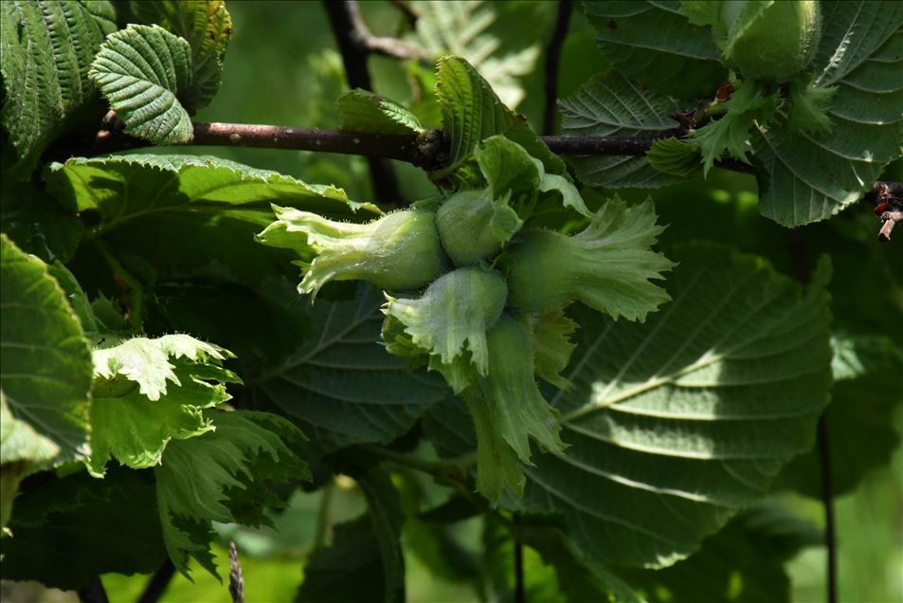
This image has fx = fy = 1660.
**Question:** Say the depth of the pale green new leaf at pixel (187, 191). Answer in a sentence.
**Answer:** The depth is 16.2 inches.

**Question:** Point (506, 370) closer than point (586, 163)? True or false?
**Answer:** true

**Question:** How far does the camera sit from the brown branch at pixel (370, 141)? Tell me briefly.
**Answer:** 16.0 inches.

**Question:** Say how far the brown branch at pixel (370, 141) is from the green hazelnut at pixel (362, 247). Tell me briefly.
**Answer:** Close to 2.0 inches.

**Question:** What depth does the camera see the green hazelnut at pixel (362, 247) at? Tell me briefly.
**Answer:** Around 14.3 inches.

